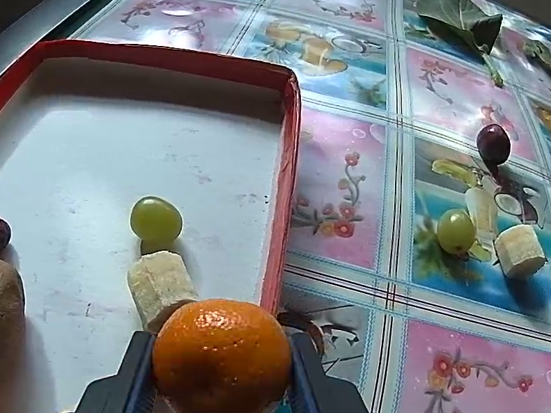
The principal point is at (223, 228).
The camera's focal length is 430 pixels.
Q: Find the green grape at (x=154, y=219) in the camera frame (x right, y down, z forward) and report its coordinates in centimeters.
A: (-3.3, -0.7, 20.7)
